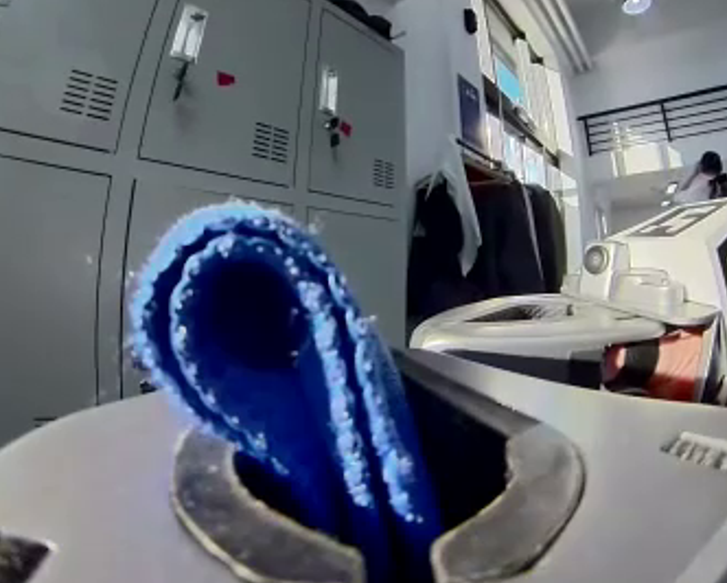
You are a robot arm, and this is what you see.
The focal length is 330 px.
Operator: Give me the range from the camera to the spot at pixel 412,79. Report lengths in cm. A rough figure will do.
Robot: 143
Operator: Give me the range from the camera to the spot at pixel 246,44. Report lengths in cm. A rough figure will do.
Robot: 44
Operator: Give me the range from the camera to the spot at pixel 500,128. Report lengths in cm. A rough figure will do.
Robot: 287
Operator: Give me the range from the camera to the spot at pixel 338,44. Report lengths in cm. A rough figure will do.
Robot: 57
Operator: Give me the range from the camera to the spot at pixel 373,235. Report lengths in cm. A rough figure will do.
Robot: 70
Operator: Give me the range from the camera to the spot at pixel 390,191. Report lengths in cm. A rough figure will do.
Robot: 73
